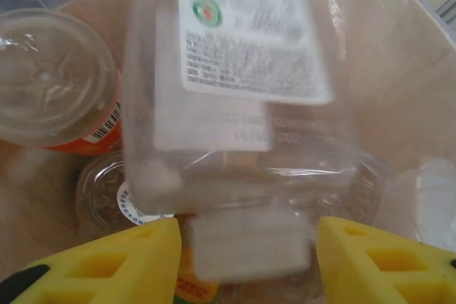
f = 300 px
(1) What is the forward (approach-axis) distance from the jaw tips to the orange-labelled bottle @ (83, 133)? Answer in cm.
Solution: 4.6 cm in the pointing direction.
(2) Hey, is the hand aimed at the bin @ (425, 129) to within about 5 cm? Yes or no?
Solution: No.
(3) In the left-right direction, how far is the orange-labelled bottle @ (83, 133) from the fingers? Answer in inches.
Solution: Maybe 2.9 in left.
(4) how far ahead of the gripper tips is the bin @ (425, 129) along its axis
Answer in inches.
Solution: 3.7 in.
